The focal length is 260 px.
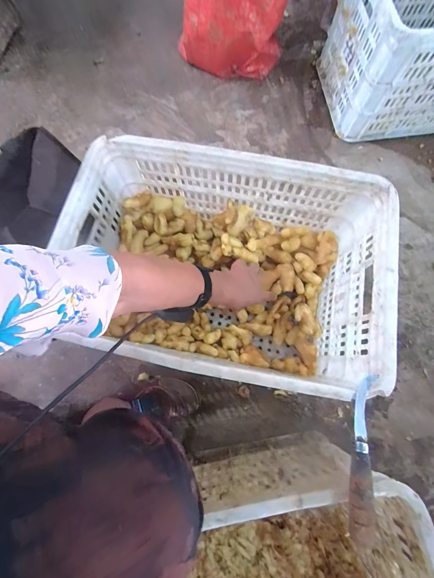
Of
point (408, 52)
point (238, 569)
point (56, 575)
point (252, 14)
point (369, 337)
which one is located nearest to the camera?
point (56, 575)

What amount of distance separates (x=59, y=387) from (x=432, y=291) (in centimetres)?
94.2

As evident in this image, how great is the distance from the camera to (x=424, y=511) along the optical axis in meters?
0.313

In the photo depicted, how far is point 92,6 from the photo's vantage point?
1127 millimetres

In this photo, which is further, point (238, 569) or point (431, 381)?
point (431, 381)

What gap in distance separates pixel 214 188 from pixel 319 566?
744 millimetres

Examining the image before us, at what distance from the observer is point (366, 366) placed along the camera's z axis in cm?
39.6

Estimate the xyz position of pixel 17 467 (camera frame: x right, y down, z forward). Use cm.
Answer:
(-16.6, 14.8, 22.4)

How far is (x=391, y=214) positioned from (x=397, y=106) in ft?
1.585

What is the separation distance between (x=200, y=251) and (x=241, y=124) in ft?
1.548

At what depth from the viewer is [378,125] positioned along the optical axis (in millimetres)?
731

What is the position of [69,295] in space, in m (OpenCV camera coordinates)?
(-0.132, 0.005, 0.238)

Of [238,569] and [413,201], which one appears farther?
[413,201]

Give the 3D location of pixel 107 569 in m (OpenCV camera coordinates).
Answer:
(-0.068, 0.174, 0.168)

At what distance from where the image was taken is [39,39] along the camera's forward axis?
2.860 feet

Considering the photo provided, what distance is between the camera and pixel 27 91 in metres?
0.827

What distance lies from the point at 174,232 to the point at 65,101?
24.34 inches

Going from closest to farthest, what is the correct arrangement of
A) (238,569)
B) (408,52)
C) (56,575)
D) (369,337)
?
(56,575), (369,337), (238,569), (408,52)

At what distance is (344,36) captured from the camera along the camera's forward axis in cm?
68.6

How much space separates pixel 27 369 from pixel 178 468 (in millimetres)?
569

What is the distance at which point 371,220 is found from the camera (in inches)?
18.09

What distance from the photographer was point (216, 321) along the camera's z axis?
66.2 centimetres

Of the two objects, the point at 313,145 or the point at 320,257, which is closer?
the point at 320,257
